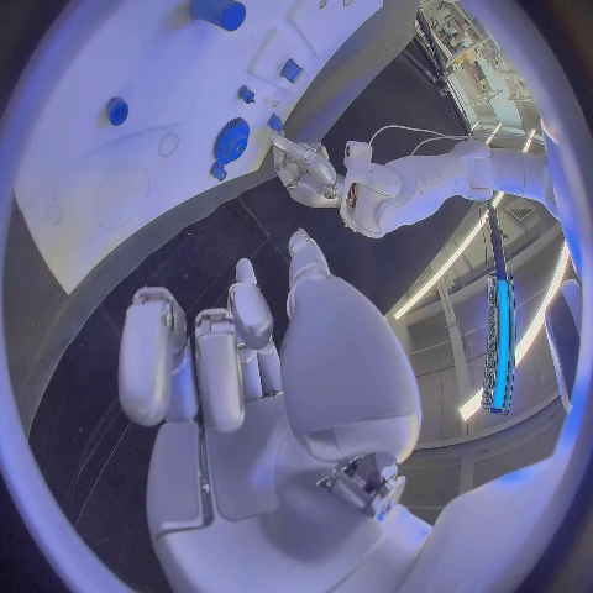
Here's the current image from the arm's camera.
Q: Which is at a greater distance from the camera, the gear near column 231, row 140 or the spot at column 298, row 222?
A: the spot at column 298, row 222
